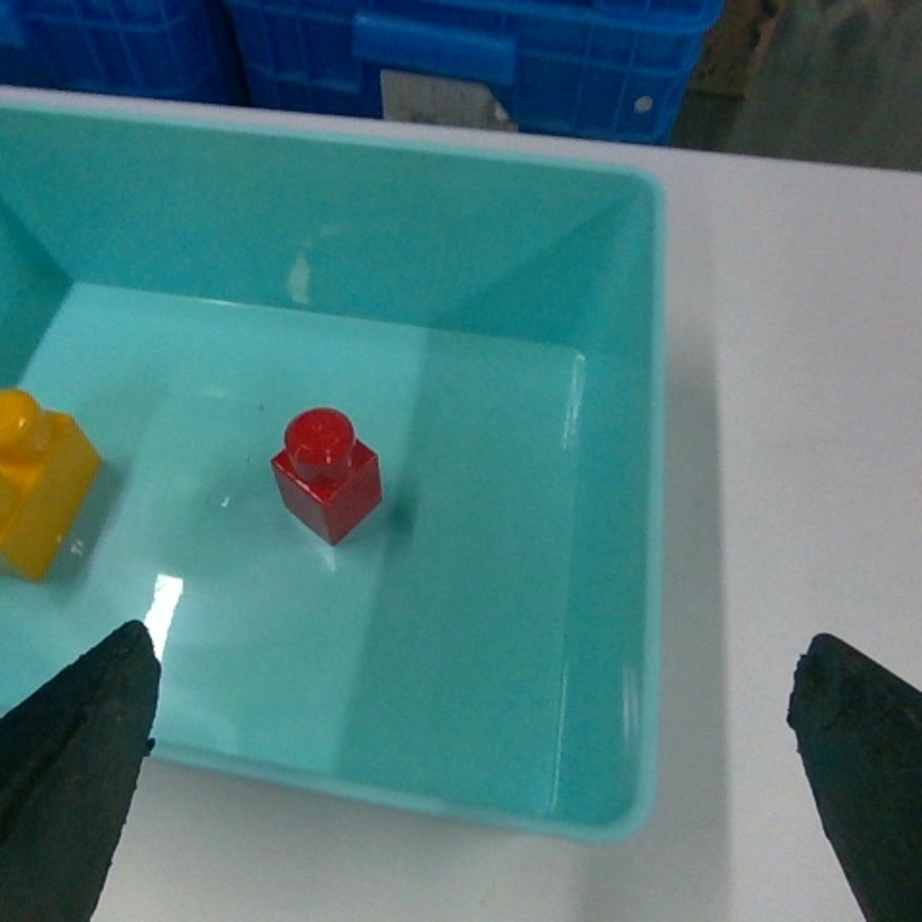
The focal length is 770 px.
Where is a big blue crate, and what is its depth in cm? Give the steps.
Location: (571, 68)
Opposite edges: (246, 72), (690, 72)
Apparent size = 690 − 246 = 444 px
Actual size ≈ 29.9 cm
Depth = focal length × actual size ÷ apparent size = 770 × 29.9 ÷ 444 = 51.9 cm
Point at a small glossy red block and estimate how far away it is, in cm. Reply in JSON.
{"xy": [327, 475], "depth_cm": 28.4}
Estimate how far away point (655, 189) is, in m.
0.28
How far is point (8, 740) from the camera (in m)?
0.08
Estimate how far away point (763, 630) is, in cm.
30.3
